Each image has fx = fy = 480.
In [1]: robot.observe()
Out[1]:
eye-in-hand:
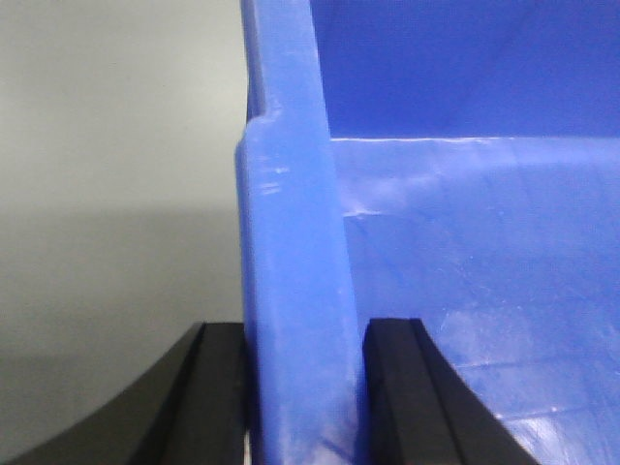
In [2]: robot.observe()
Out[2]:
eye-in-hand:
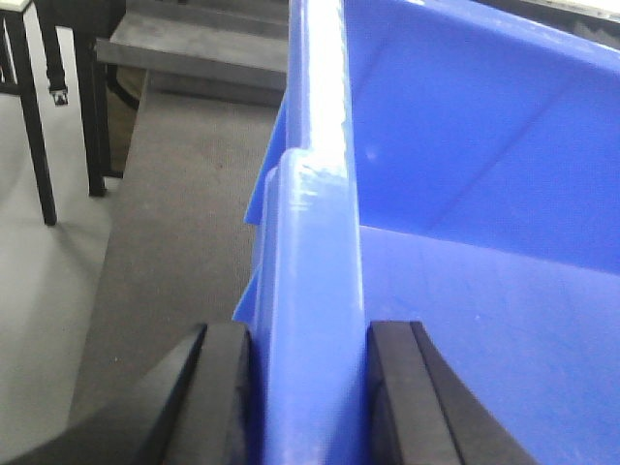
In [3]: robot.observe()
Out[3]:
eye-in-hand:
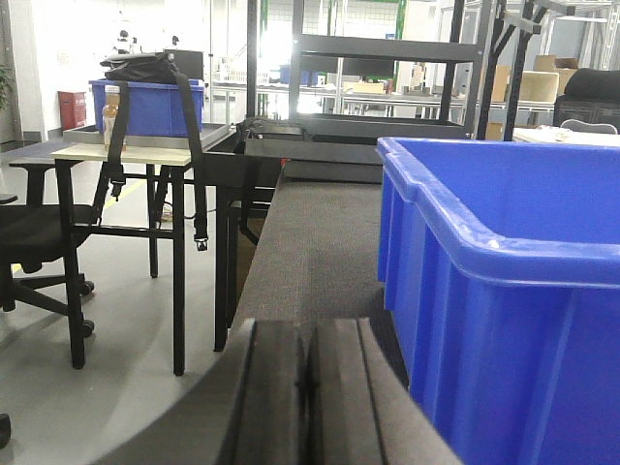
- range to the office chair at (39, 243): 149.4 cm
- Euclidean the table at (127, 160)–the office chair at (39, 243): 42.5 cm
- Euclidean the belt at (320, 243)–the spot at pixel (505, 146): 28.3 cm
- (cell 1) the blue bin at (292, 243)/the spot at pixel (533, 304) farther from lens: the spot at pixel (533, 304)
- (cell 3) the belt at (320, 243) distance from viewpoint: 68.7 cm
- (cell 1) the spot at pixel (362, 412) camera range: 8.4 cm
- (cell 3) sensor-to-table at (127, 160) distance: 135.9 cm
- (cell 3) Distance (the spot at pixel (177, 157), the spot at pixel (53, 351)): 92.1 cm
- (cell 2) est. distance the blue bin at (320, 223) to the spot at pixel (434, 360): 4.1 cm
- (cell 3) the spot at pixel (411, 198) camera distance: 31.7 cm
